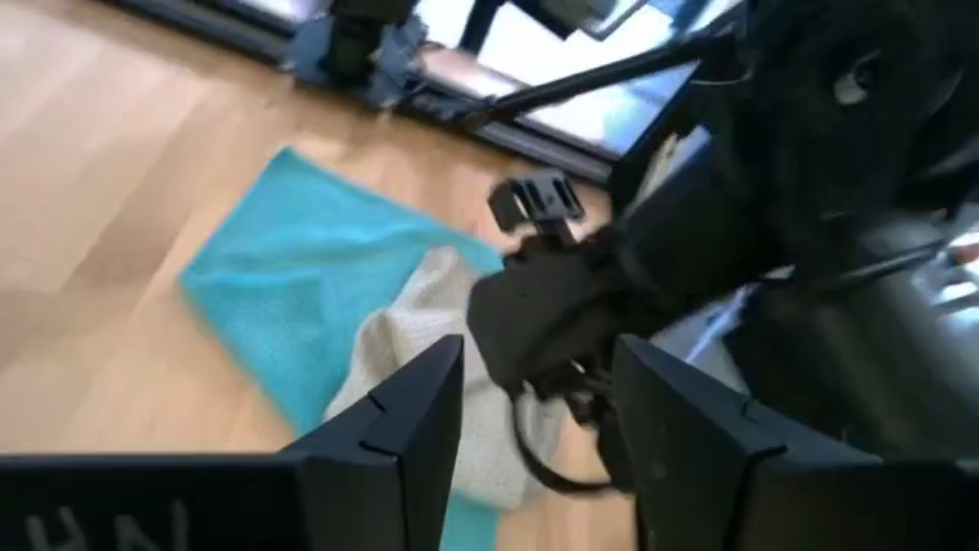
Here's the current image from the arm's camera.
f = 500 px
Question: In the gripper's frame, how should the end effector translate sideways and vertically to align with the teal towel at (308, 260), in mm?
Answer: Left: 174 millimetres, down: 76 millimetres.

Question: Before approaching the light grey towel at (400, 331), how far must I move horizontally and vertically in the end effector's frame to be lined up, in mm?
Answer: Left: 91 millimetres, down: 130 millimetres.

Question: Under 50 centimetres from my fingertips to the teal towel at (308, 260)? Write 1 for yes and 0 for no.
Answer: 1

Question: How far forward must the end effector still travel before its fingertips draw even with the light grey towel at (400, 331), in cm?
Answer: 28.5 centimetres.

